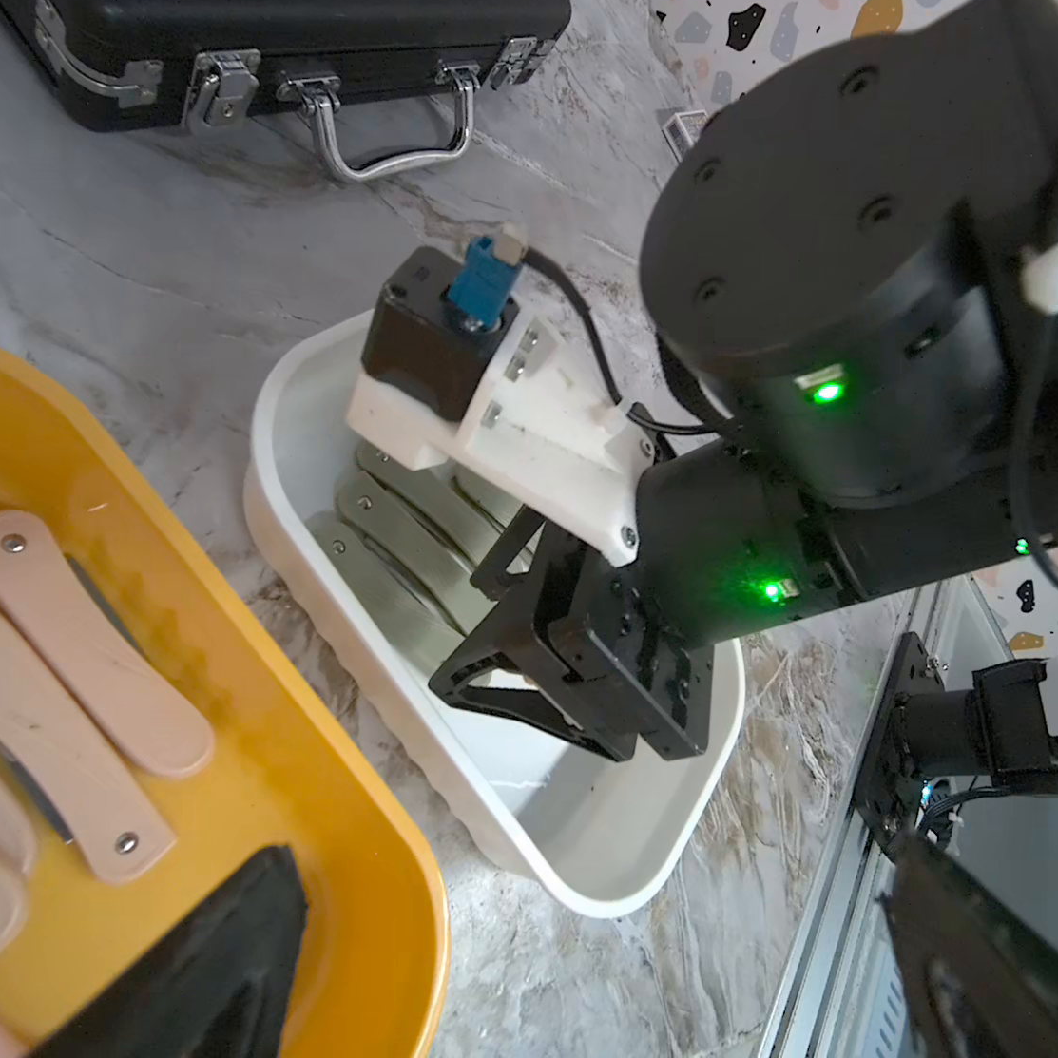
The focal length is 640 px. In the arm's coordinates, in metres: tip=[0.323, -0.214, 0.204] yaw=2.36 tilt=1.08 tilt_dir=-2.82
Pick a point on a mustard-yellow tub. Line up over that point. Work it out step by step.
Mustard-yellow tub: pixel (404, 865)
Where the gripper would land: (251, 848)
Offset right in the picture ≈ 0.031 m
Offset up in the picture ≈ -0.004 m
Picture right, in the arm's axes = (cos(yaw), sin(yaw)) = (cos(2.36), sin(2.36)) = (-0.710, 0.704)
Picture up, in the arm's axes = (-sin(yaw), cos(yaw)) = (-0.704, -0.710)
Move = offset right × picture right + offset up × picture up = 0.031 × (-0.710, 0.704) + (-0.004) × (-0.704, -0.710) = (-0.019, 0.025) m
Target = tip + move = (0.323, -0.214) + (-0.019, 0.025) = (0.304, -0.189) m
Length of the move = √((-0.019)² + 0.025²) = 0.031 m
Already lined up (within 0.02 m)? 0.031 ≥ 0.02, so no
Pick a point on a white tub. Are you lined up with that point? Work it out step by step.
White tub: pixel (614, 894)
Where the gripper would land: (251, 848)
Offset right in the picture ≈ 0.120 m
Offset up in the picture ≈ -0.016 m
Picture right, in the arm's axes = (cos(yaw), sin(yaw)) = (cos(2.36), sin(2.36)) = (-0.710, 0.704)
Picture up, in the arm's axes = (-sin(yaw), cos(yaw)) = (-0.704, -0.710)
Move = offset right × picture right + offset up × picture up = 0.120 × (-0.710, 0.704) + (-0.016) × (-0.704, -0.710) = (-0.074, 0.096) m
Target = tip + move = (0.323, -0.214) + (-0.074, 0.096) = (0.249, -0.118) m
Length of the move = √((-0.074)² + 0.096²) = 0.121 m
Lined up (within 0.02 m)? 0.121 ≥ 0.02, so no
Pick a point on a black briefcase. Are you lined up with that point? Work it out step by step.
Black briefcase: pixel (248, 8)
Where the gripper would land: (251, 848)
Offset right in the picture ≈ -0.078 m
Offset up in the picture ≈ 0.277 m
Picture right, in the arm's axes = (cos(yaw), sin(yaw)) = (cos(2.36), sin(2.36)) = (-0.710, 0.704)
Picture up, in the arm's axes = (-sin(yaw), cos(yaw)) = (-0.704, -0.710)
Move = offset right × picture right + offset up × picture up = -0.078 × (-0.710, 0.704) + 0.277 × (-0.704, -0.710) = (-0.140, -0.252) m
Target = tip + move = (0.323, -0.214) + (-0.140, -0.252) = (0.183, -0.466) m
Length of the move = √((-0.140)² + (-0.252)²) = 0.288 m
Lined up (within 0.02 m)? 0.288 ≥ 0.02, so no
